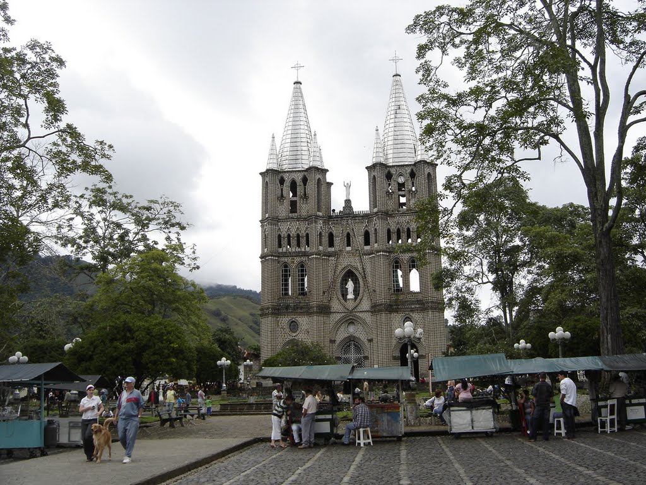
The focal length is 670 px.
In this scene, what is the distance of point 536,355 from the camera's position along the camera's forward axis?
1277 inches

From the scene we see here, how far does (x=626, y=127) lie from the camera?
50.7 feet

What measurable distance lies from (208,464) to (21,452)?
15.4ft

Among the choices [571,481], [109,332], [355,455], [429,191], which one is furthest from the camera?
[429,191]

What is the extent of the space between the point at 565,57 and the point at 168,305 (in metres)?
25.0

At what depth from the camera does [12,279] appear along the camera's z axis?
1919 cm

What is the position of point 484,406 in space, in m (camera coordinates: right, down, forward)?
(3.62, 3.66, 14.93)

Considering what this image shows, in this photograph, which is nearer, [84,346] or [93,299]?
[84,346]

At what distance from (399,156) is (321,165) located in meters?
6.44

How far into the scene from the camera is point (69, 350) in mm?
21672

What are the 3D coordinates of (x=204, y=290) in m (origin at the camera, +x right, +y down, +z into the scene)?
(-6.57, 2.63, 36.91)

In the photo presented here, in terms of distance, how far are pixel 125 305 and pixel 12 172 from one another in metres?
17.3

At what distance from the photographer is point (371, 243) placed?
174 ft

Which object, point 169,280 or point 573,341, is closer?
point 573,341

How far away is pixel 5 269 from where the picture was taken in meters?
20.7

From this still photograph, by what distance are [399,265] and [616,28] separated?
1476 inches

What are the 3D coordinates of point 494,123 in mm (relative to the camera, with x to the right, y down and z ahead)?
(4031, -2799, 15727)

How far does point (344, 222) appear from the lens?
54.4 meters

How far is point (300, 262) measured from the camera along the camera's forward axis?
53.2 meters

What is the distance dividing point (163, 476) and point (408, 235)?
143 feet

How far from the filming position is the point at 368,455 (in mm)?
12469

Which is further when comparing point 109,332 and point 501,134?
point 109,332

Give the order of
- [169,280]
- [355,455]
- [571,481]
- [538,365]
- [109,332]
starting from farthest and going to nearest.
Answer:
[169,280] > [109,332] > [538,365] > [355,455] > [571,481]
